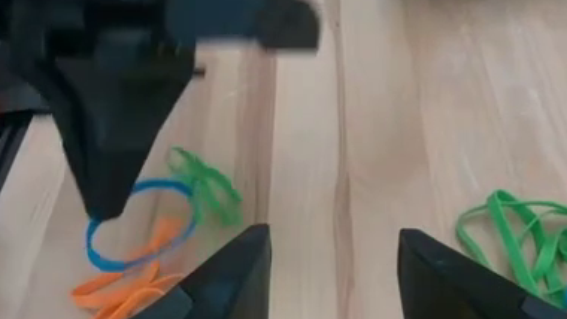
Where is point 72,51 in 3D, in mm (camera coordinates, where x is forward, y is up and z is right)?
(190, 42, -82)

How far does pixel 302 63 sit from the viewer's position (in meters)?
0.345

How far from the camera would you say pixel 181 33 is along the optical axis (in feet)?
0.505

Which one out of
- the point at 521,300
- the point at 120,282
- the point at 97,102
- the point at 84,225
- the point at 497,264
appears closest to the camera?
the point at 521,300

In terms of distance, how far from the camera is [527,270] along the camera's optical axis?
22.4 centimetres

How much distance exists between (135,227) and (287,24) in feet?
0.584

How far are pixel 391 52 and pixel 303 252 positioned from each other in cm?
15.9

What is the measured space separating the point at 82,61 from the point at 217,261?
0.436 feet

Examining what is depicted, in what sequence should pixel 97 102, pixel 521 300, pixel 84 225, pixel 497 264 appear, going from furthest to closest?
1. pixel 84 225
2. pixel 497 264
3. pixel 97 102
4. pixel 521 300

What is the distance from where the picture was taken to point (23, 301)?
0.892 ft

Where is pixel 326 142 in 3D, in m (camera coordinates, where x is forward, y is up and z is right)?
(0.301, 0.011, 0.027)

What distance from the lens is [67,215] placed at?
0.991 feet

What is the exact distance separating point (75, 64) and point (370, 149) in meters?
0.171

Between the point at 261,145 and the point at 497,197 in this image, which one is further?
the point at 261,145

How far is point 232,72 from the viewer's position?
351 mm

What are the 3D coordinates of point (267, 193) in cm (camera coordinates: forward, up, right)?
(28.6, -2.0, -0.9)

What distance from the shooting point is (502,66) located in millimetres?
311

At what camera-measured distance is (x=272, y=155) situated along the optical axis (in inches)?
11.88

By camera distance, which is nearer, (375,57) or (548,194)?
(548,194)

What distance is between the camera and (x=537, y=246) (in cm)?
23.6

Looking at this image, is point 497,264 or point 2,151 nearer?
point 497,264

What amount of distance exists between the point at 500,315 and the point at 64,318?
25.4cm

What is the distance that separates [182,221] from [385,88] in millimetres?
155
